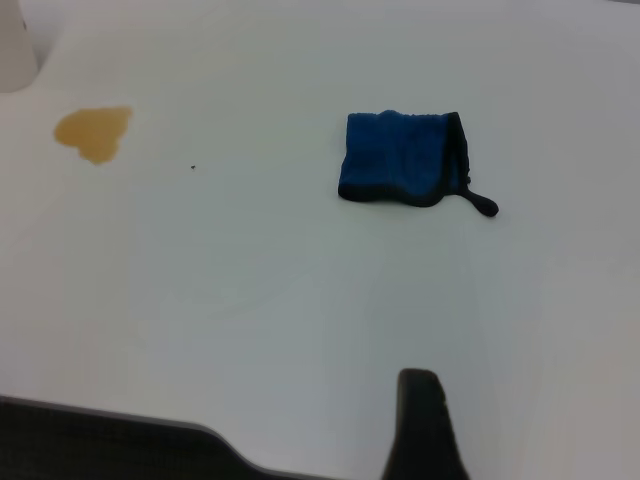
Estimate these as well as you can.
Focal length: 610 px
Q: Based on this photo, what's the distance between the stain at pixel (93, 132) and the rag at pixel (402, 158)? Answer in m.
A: Around 0.311 m
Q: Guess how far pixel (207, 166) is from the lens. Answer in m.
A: Around 0.597 m
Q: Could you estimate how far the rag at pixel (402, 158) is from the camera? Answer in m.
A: Around 0.585 m
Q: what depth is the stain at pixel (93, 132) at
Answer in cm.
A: Around 61.8 cm
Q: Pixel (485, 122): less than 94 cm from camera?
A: Yes
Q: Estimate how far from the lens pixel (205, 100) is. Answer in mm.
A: Around 643 mm
